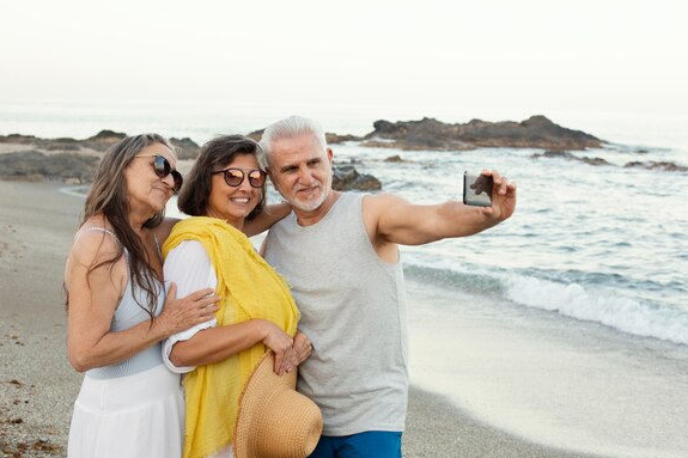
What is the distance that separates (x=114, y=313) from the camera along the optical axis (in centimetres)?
264

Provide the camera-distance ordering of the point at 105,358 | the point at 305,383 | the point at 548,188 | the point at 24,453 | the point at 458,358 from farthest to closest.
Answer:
the point at 548,188, the point at 458,358, the point at 24,453, the point at 305,383, the point at 105,358

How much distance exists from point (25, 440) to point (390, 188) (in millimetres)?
25081

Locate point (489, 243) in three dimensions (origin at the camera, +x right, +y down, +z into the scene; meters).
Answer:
(2.98, 0.29, 15.39)

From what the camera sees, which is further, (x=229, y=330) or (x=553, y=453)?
(x=553, y=453)

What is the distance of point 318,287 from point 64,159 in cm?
2575

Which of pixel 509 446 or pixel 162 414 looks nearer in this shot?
pixel 162 414

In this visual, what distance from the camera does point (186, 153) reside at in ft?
129

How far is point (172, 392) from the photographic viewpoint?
9.01ft

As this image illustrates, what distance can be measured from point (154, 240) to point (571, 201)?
914 inches

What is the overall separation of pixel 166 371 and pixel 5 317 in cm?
573

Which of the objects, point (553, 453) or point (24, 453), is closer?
point (24, 453)

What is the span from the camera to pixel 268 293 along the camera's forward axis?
9.00ft

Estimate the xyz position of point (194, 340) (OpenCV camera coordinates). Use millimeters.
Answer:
(-514, 382, 2597)

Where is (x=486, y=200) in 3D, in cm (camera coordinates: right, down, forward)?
(48, -10, 253)

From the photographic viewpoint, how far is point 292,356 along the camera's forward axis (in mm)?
2763

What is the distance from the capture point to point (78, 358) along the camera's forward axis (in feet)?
8.27

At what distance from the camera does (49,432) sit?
491 centimetres

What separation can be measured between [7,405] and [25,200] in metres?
14.5

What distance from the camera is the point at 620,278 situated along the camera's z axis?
1236cm

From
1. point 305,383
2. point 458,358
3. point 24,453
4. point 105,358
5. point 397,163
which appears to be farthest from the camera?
point 397,163

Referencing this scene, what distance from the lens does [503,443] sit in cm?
548

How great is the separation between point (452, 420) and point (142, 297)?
3.77 meters
